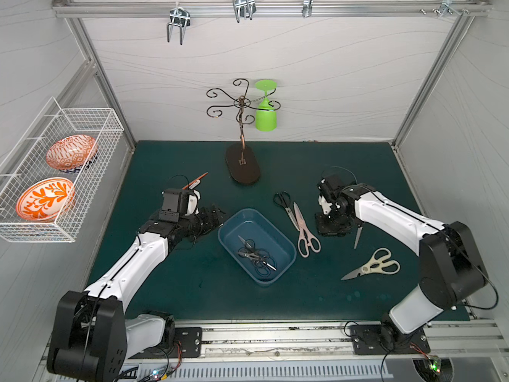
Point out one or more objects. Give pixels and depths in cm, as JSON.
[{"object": "black scissors large", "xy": [281, 197], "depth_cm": 104.8}, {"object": "cream handled kitchen scissors", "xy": [353, 274], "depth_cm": 86.7}, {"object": "orange floral bowl", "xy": [44, 199], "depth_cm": 64.5}, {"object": "aluminium base rail", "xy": [225, 341], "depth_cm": 76.7}, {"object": "copper cup holder stand", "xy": [243, 162], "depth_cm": 114.7}, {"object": "white wire basket", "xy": [47, 190], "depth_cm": 64.9}]
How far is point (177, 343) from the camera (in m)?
0.746
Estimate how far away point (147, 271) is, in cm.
53.9
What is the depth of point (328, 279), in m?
0.860
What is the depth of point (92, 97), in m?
0.978
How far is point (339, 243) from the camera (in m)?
0.936
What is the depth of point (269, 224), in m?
0.913
